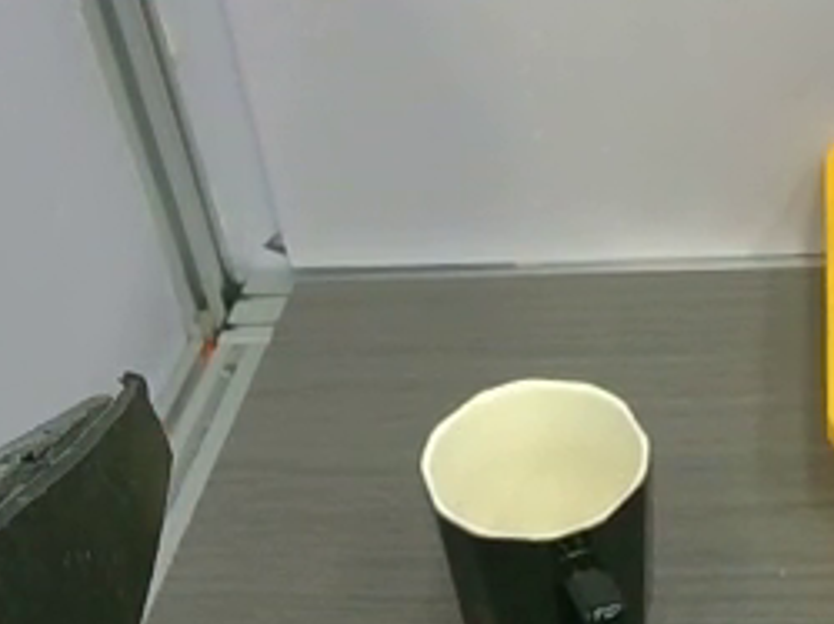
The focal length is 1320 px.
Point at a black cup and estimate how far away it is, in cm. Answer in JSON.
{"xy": [535, 472], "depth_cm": 51.9}
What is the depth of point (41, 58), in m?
0.646
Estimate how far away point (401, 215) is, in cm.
78.2
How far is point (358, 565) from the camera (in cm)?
59.0
